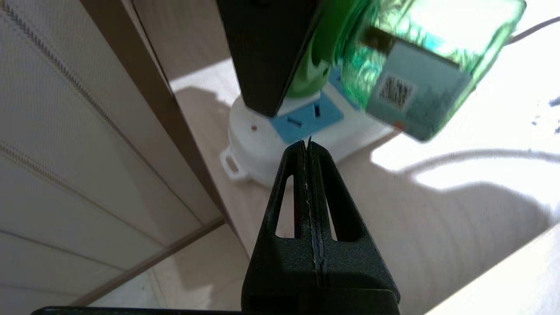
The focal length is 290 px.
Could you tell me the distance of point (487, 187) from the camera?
6.38 inches

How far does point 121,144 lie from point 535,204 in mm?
509

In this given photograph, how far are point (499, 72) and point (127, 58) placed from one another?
254mm

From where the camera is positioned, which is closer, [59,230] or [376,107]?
[376,107]

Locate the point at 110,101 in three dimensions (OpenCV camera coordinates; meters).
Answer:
(-0.240, -0.085, 0.403)

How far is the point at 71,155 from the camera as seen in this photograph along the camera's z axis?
432mm

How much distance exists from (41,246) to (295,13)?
681 millimetres

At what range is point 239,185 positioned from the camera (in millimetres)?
175

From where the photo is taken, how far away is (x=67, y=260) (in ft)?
2.002

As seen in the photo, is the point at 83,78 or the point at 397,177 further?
the point at 83,78

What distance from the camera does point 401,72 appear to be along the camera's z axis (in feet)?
0.284

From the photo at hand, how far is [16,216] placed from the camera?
1.505 feet

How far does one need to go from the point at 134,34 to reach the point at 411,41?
0.166 m

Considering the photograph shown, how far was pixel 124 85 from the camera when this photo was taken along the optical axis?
0.398m

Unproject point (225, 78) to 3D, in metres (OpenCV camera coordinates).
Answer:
(-0.046, -0.069, 0.236)

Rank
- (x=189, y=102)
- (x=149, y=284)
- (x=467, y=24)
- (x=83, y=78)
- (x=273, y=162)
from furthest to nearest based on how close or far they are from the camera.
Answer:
(x=149, y=284), (x=83, y=78), (x=189, y=102), (x=273, y=162), (x=467, y=24)

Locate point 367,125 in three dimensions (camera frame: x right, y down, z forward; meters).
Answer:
(0.048, -0.020, 0.159)

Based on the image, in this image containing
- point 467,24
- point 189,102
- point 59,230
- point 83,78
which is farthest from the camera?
point 59,230

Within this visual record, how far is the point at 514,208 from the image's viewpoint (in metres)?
0.156

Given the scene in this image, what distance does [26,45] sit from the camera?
0.304 m

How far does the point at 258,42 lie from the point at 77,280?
84.1cm

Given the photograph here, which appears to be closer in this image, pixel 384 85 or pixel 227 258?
pixel 384 85

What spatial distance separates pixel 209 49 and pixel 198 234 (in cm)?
72.5
